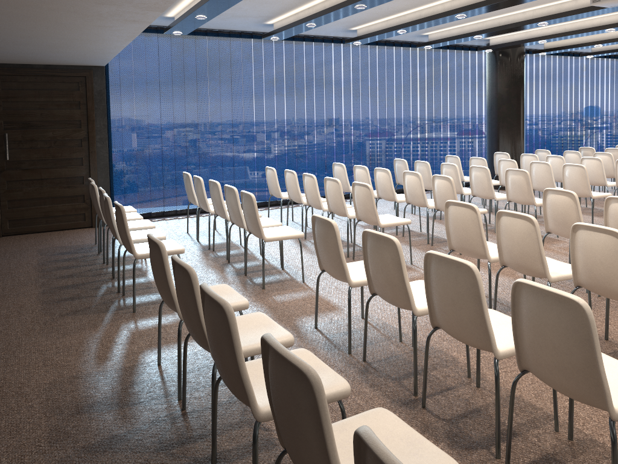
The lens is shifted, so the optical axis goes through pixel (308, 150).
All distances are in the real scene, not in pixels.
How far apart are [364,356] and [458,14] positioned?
5.03 metres

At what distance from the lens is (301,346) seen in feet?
12.0

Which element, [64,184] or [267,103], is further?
[267,103]

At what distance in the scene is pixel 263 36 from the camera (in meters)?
8.68

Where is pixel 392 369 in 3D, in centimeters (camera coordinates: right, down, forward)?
(52, 137, 330)

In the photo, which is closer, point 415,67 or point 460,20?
point 460,20

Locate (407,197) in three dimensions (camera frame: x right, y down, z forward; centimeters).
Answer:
(129, 62, 695)

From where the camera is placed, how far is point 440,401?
9.57 feet

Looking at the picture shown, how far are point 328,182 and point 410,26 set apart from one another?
300 centimetres

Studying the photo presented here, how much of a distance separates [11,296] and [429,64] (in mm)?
8819

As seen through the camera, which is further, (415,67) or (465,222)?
(415,67)

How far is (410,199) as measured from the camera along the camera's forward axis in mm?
6826

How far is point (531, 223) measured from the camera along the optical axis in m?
3.59

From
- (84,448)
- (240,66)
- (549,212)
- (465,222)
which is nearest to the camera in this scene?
(84,448)

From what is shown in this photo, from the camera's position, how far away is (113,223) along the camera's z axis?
494 cm

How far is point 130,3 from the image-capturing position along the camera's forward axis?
3960 mm

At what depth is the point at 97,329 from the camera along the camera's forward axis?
4048 mm

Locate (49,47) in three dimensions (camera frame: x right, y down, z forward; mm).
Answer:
(-2969, -1174, 6045)

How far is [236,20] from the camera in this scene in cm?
827

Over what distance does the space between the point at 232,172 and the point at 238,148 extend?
0.43 metres

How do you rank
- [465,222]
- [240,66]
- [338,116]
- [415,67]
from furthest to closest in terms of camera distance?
[415,67] → [338,116] → [240,66] → [465,222]

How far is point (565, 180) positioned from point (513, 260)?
4.27m

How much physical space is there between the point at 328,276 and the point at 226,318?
3409 mm
